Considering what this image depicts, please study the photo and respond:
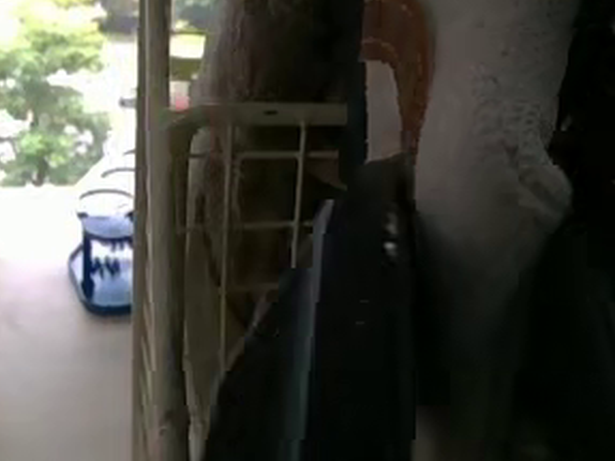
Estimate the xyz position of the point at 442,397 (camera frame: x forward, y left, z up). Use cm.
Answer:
(8.2, -1.3, -1.6)

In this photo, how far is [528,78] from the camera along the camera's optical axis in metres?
0.071

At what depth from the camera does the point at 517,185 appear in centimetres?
7.2

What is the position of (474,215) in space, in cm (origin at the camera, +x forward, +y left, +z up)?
(7.4, -1.5, 0.1)

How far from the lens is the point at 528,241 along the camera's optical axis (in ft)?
0.241

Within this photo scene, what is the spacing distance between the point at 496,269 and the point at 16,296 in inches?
17.86

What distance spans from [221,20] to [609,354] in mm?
119

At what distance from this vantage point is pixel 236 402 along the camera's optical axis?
0.068 m

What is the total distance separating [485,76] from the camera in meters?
0.072

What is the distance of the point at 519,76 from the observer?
71mm

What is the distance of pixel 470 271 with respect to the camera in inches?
2.96

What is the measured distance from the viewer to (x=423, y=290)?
0.078m

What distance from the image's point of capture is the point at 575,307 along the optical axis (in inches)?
2.73

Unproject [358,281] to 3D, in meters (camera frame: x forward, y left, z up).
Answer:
(0.073, -0.005, -0.004)

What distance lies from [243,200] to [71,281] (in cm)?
36.5
